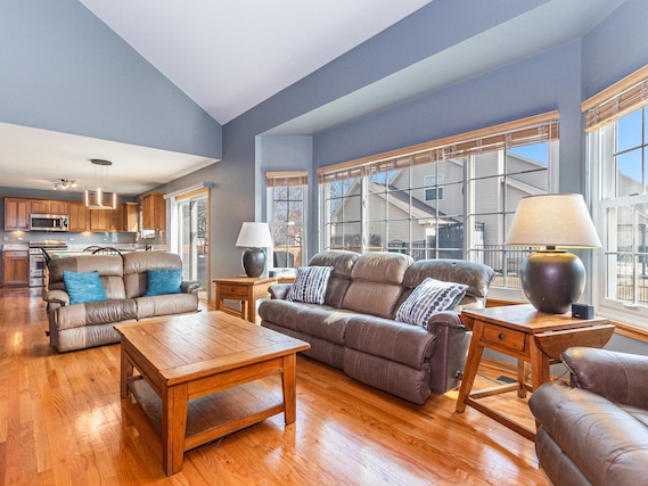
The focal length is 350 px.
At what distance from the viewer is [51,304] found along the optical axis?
323 cm

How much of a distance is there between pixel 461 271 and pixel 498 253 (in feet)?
1.93

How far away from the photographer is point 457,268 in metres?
2.79

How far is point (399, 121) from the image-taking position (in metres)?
3.75

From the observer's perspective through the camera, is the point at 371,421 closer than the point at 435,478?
No

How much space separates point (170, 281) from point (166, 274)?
0.31 ft

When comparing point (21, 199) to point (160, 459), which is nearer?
point (160, 459)

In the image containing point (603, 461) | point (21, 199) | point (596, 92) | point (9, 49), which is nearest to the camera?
point (603, 461)

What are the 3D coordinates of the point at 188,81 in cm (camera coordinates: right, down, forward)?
(-184, -219, 470)

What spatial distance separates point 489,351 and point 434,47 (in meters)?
2.53

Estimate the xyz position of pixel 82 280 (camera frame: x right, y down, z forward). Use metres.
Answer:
(-2.52, 0.39, 3.58)

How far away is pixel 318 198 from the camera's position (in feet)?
15.4

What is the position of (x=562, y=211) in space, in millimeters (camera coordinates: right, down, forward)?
(1359, -182, 2053)

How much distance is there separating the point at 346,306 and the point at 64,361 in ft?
8.48

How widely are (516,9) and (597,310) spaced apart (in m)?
2.07

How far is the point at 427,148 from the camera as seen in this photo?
3.41m

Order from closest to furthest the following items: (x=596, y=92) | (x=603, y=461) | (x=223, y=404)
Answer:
(x=603, y=461) → (x=223, y=404) → (x=596, y=92)

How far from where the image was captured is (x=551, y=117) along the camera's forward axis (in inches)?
105

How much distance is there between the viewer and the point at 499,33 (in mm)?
2458

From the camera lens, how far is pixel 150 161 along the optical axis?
5.42 metres

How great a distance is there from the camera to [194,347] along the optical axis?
2.00 metres

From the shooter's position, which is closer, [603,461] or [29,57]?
[603,461]

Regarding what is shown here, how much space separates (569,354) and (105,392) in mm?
2813
